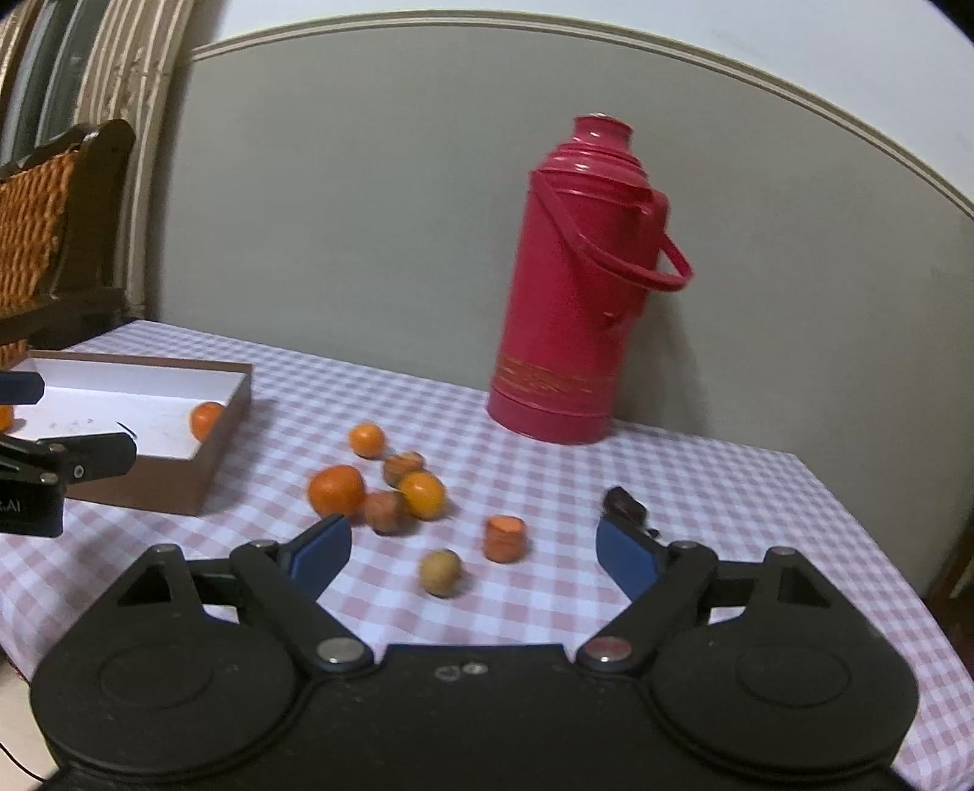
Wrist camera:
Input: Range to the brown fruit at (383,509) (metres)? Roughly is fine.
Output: 0.29 m.
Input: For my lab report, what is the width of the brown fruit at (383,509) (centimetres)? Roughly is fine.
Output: 3 cm.
